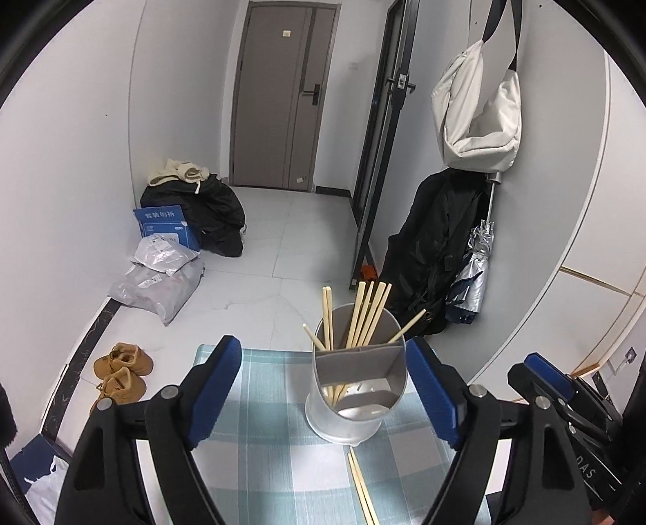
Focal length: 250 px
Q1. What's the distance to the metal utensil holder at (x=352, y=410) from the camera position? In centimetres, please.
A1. 24.4

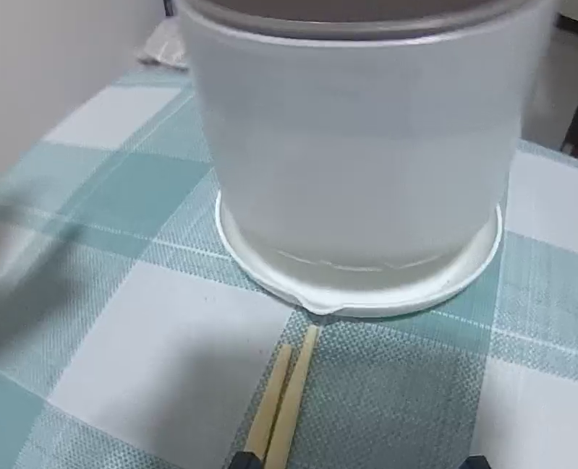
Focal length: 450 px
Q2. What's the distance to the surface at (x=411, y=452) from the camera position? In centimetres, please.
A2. 11.9

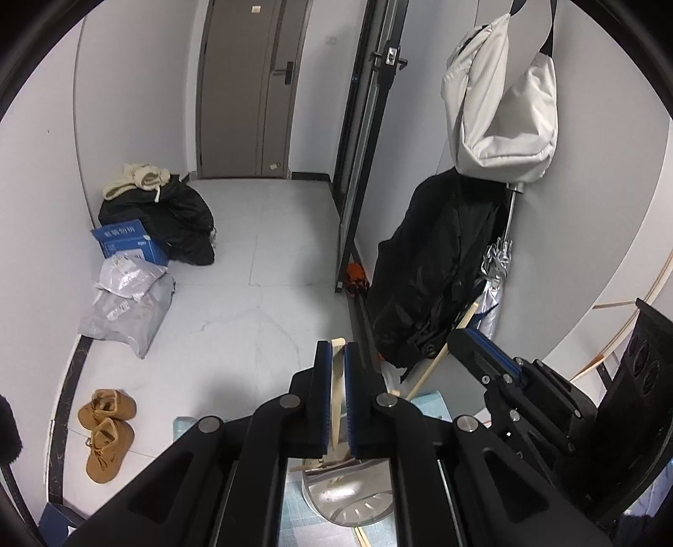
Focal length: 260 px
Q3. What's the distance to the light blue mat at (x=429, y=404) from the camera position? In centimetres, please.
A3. 40.0

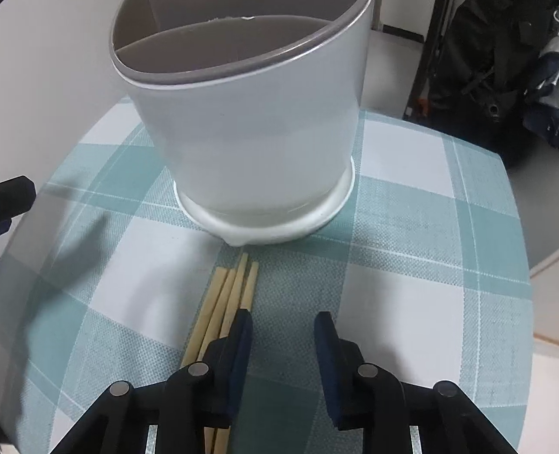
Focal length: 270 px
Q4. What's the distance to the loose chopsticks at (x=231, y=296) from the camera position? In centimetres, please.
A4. 13.5

